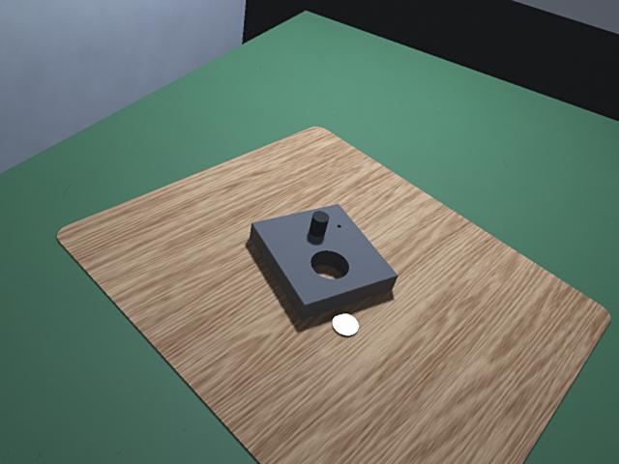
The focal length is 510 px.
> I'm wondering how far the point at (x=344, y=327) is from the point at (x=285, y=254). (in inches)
3.3
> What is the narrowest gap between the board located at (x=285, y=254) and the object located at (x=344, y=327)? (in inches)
0.3
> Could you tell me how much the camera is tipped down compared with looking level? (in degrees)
41
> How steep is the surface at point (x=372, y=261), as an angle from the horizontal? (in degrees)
0
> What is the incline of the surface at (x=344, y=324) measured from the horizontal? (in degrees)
0
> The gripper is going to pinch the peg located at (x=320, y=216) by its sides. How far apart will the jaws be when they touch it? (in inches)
0.6
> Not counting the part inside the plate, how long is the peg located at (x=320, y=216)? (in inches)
0.7
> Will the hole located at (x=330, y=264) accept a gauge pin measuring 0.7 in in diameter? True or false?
True.
